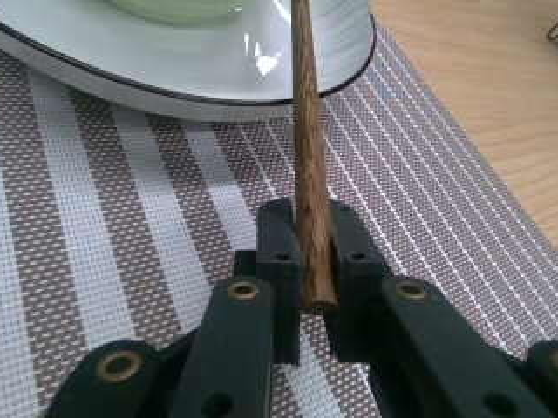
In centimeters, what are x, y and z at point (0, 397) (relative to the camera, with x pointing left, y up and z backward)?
(5.9, -4.0, -7.7)

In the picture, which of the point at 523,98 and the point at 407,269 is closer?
the point at 407,269

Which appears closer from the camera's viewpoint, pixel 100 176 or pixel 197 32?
pixel 100 176

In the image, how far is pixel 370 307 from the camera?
0.077 meters

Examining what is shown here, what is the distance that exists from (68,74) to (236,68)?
75 mm

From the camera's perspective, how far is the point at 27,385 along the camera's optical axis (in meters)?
0.080

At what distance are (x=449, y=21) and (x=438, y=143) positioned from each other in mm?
168

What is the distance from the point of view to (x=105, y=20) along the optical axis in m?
0.138

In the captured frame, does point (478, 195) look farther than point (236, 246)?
Yes

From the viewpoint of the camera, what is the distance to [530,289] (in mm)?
167

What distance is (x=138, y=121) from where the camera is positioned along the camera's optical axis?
5.12 inches

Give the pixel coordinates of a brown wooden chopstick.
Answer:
[309, 148]

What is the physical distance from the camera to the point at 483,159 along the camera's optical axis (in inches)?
8.35

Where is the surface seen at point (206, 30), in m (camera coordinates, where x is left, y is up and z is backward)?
(0.031, 0.076, -0.160)

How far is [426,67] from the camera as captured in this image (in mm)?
246

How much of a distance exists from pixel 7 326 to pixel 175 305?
3.9cm

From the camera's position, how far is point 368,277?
0.077 m

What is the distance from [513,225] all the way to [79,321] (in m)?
0.192
